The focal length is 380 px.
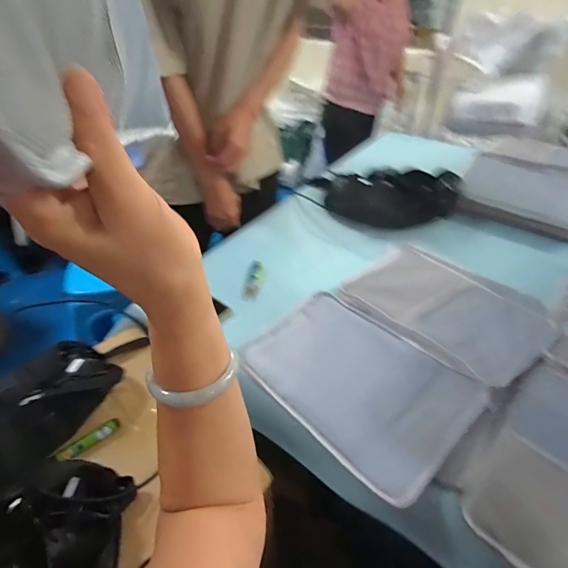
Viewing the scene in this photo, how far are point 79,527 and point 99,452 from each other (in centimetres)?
14.4

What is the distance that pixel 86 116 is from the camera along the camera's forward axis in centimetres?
15.6

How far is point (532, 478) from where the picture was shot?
0.481 metres

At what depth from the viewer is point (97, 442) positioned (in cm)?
55.2

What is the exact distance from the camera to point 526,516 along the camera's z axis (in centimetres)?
44.9

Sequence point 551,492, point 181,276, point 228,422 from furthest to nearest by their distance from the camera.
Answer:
1. point 551,492
2. point 228,422
3. point 181,276

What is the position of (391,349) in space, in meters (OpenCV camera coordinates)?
(0.165, 0.105, 0.605)

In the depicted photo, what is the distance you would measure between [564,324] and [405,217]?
0.432 metres

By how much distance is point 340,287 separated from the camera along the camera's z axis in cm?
74.8

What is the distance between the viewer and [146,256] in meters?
0.186

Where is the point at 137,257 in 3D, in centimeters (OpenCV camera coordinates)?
(-7.4, -1.3, 18.4)

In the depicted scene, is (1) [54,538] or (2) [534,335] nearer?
(1) [54,538]

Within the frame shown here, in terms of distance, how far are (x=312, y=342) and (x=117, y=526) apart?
1.202 ft

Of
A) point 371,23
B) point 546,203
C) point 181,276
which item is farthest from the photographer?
point 371,23

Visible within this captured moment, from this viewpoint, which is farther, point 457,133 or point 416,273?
point 457,133

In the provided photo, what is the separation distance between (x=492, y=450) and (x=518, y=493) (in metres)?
0.052

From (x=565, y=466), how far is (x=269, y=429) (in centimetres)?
39.5

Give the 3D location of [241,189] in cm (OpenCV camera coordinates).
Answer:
(-11.4, -23.7, 96.6)

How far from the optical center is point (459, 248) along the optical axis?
0.938 metres

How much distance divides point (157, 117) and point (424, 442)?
49.7 centimetres

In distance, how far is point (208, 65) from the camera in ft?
2.491

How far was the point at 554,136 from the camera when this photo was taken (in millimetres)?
1824

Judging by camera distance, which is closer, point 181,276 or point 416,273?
point 181,276
